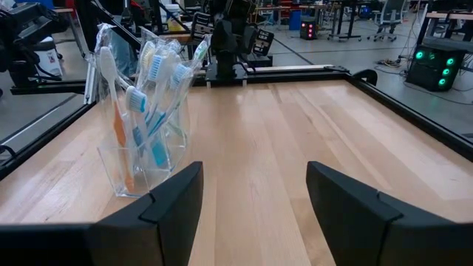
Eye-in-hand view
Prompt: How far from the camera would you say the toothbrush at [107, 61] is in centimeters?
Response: 22.9cm

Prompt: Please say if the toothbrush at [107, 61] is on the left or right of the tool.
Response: Left

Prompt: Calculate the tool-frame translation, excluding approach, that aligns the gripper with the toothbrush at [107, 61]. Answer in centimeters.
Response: Left: 13.4cm and up: 3.8cm

